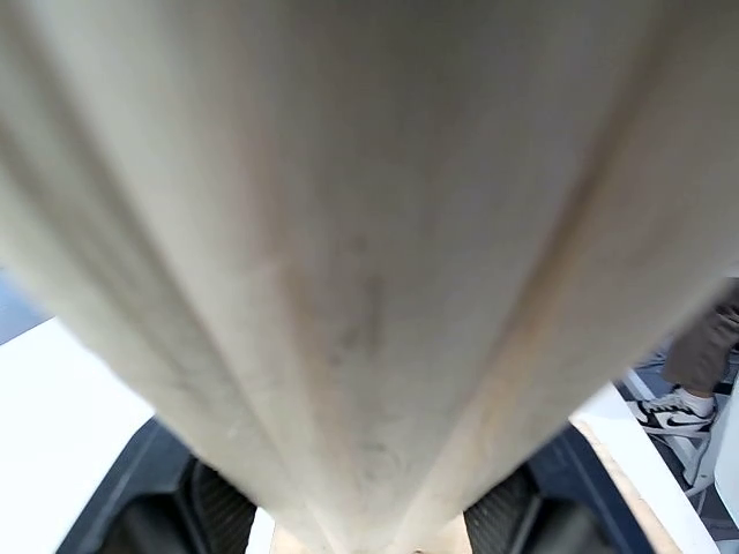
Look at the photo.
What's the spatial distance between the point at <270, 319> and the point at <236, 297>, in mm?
10 mm.
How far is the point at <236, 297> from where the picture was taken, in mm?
82 mm.
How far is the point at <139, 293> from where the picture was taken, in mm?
82 mm.
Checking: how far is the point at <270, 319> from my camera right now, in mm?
82 mm.
